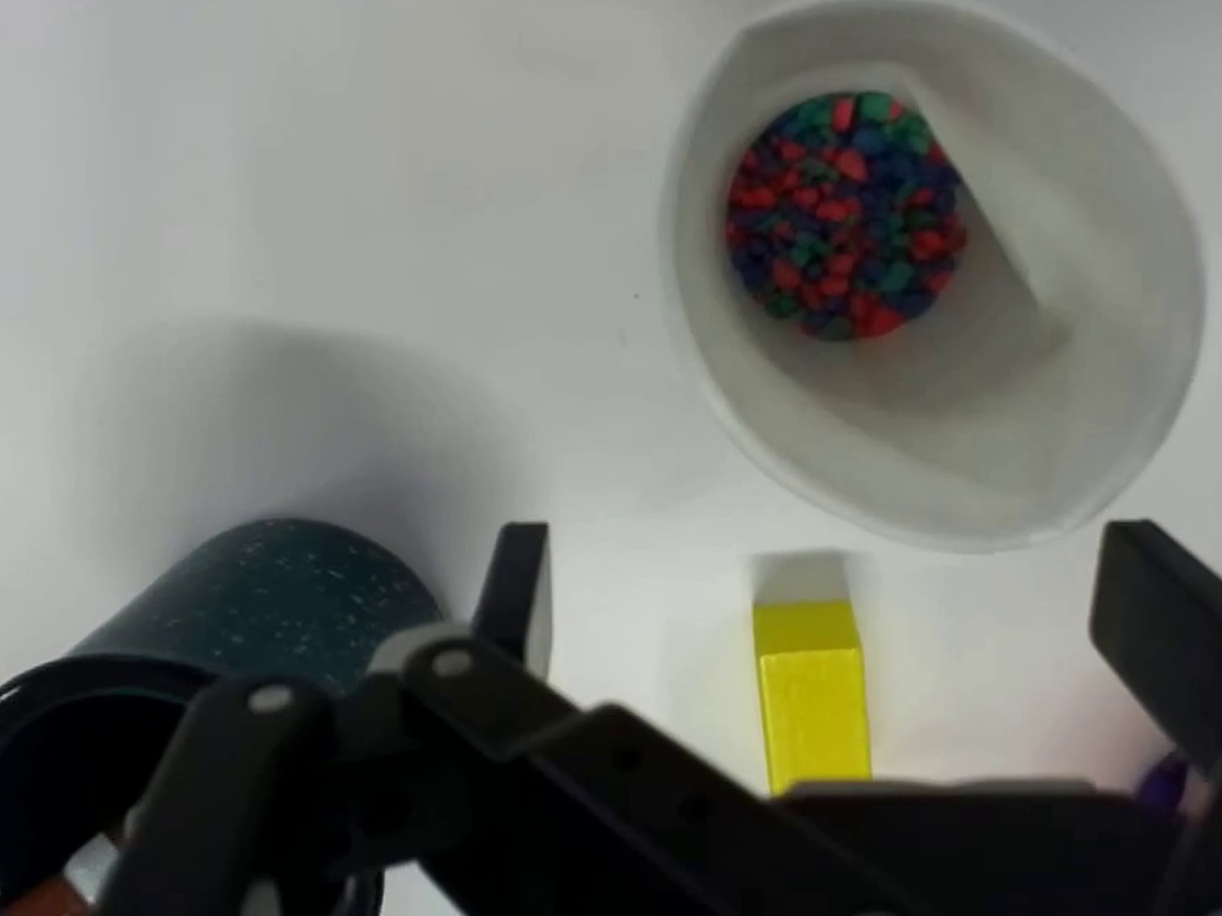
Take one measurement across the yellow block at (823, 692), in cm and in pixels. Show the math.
Real span ≈ 2.8 cm
Edges: (761, 699), (863, 689)
Apparent span = √((863 - 761)² + (699 - 689)²) = 102 px
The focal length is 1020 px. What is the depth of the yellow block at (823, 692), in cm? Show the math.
Distance from the camera = focal length · real span / apparent span = 1020 · 2.8 / 102 = 28.0 cm
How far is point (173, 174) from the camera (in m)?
0.28
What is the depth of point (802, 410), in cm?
20.7
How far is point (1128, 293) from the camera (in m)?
0.19
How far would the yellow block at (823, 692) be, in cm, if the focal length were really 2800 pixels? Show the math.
Distance from the camera = focal length · real span / apparent span = 2800 · 2.8 / 102 = 76.9 cm
